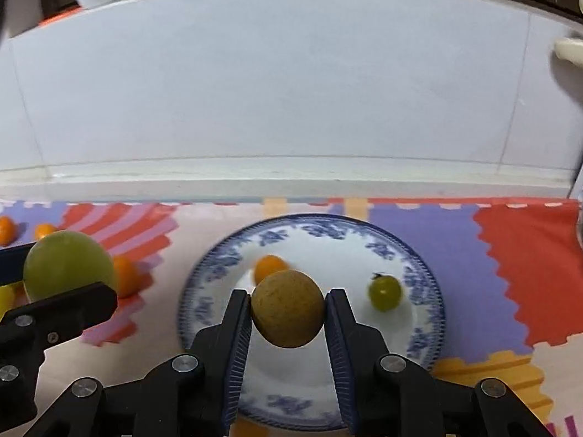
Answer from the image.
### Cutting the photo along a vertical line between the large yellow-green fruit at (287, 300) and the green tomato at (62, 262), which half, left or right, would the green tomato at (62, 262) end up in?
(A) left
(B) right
A

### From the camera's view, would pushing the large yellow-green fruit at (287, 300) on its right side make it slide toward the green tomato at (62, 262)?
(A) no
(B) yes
B

